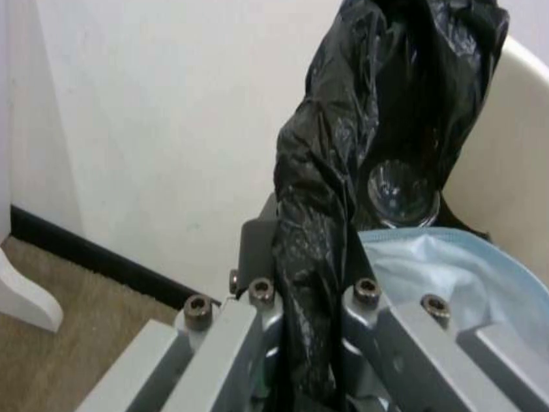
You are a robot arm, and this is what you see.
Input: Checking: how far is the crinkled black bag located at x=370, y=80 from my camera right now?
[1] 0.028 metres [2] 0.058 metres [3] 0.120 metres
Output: 3
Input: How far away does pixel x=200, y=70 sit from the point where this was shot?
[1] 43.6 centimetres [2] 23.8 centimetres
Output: 1
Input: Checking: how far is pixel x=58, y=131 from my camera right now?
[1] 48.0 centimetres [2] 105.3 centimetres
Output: 1
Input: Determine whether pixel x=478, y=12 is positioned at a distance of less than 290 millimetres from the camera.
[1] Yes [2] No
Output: 1
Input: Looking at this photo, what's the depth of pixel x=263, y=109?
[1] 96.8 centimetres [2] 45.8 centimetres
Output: 2
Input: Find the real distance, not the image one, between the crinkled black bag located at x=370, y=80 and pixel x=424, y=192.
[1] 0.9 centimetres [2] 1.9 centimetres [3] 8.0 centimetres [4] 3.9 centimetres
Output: 3
